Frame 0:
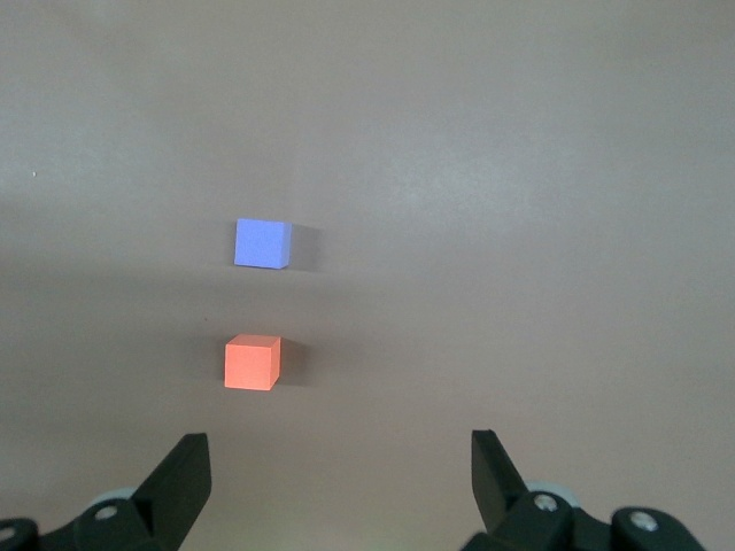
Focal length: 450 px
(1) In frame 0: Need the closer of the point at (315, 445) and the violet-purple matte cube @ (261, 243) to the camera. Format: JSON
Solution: {"answer": "violet-purple matte cube @ (261, 243)"}
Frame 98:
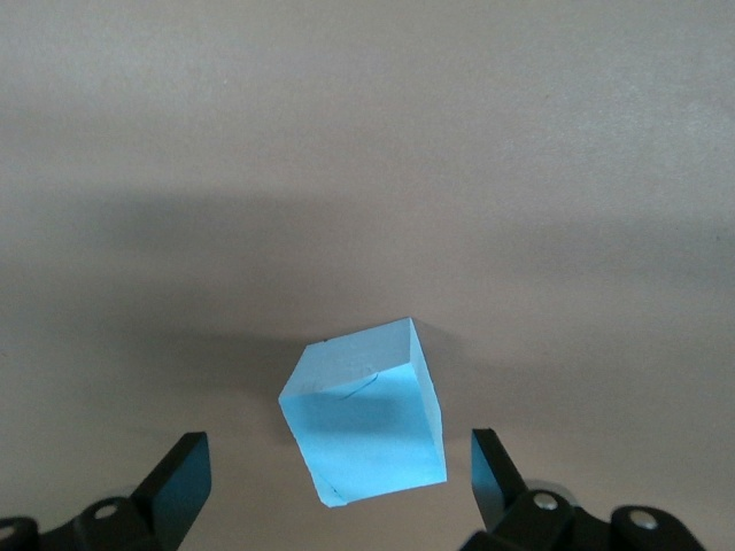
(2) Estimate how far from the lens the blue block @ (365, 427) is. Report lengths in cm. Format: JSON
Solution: {"answer_cm": 18.7}
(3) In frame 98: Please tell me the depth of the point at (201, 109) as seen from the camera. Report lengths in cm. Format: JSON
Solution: {"answer_cm": 22.0}
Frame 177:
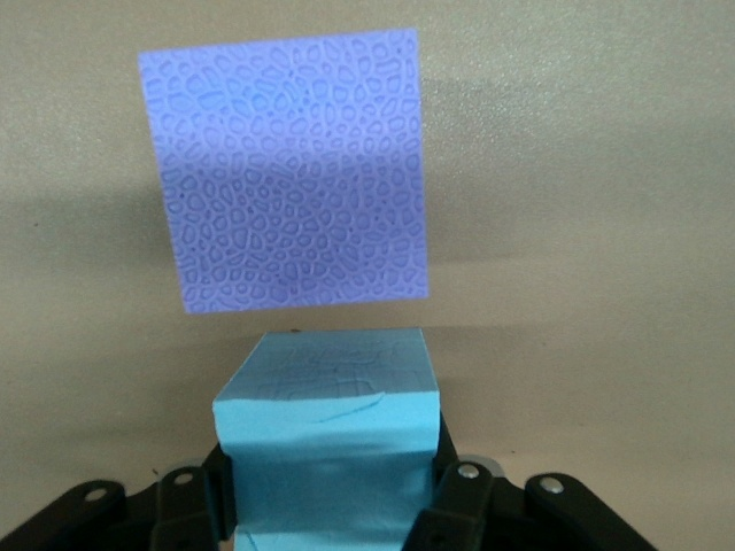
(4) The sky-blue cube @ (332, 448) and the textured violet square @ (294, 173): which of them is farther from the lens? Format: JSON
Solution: {"answer": "sky-blue cube"}
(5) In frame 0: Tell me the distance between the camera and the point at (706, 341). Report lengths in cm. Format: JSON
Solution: {"answer_cm": 63.5}
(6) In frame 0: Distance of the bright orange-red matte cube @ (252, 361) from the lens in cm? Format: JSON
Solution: {"answer_cm": 59.6}
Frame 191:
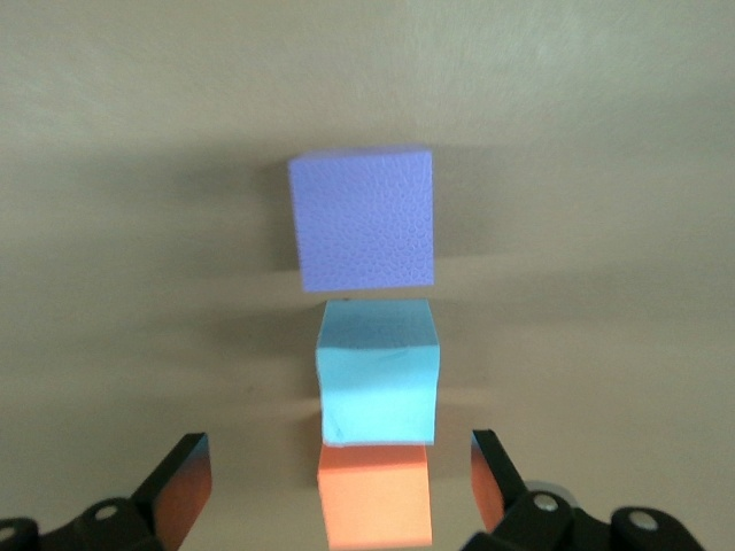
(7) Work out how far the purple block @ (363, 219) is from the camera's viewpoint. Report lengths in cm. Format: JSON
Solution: {"answer_cm": 18.7}
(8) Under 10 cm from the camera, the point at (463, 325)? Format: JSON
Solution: {"answer": false}
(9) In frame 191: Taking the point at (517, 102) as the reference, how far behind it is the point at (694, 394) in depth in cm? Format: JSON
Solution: {"answer_cm": 6.4}
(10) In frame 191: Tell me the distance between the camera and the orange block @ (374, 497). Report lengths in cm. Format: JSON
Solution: {"answer_cm": 25.0}
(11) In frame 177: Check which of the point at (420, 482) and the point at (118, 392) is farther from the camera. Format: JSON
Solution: {"answer": "point at (118, 392)"}
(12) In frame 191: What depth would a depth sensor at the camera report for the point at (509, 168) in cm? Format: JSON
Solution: {"answer_cm": 23.9}
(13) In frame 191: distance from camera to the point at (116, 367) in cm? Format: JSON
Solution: {"answer_cm": 28.8}
